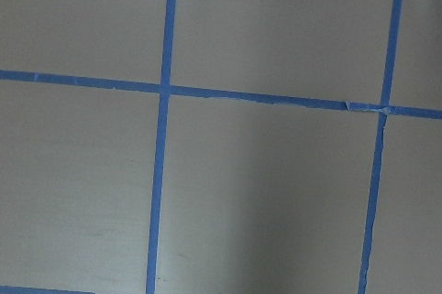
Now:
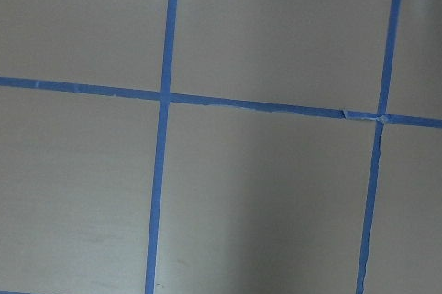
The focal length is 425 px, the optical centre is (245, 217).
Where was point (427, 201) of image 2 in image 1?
[431, 194]
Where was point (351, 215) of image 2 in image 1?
[354, 208]
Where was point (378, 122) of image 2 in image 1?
[381, 113]
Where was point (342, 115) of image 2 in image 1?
[344, 107]
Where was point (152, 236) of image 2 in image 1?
[153, 230]
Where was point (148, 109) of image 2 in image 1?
[147, 102]
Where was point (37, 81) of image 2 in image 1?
[36, 74]
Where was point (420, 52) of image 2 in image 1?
[423, 42]
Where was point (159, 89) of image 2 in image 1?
[158, 81]
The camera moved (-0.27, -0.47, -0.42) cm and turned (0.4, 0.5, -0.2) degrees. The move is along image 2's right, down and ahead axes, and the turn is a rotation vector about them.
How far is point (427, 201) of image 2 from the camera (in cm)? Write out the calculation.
Same point in image 1: (431, 194)
Lens distortion: small
Corrected for the turn = (431, 194) rotated by (-0.4, -0.5, 0.2) degrees = (427, 198)
Shift in y = 198 - 201 = -3 px, too small to triangulate
Estimated depth ≈ 49.6 cm
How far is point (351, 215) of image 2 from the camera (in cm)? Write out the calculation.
Same point in image 1: (354, 208)
Lens distortion: small
Corrected for the turn = (354, 208) rotated by (-0.4, -0.5, 0.2) degrees = (350, 211)
Shift in y = 211 - 215 = -4 px, too small to triangulate
Estimated depth ≈ 49.3 cm
